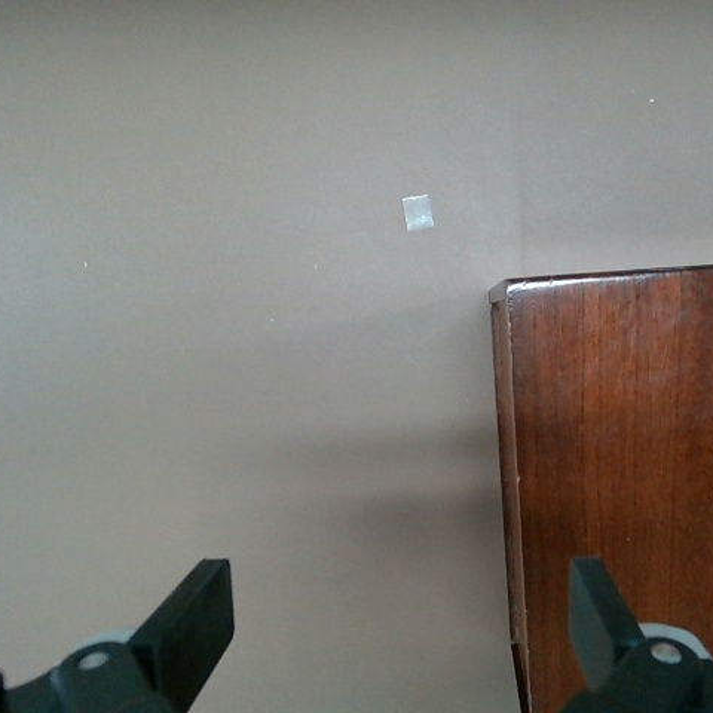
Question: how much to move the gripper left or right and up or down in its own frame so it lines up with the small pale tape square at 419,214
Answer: left by 0.006 meters, then up by 0.164 meters

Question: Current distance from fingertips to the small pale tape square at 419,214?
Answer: approximately 0.405 meters

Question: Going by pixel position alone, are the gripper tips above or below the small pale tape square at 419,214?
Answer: below

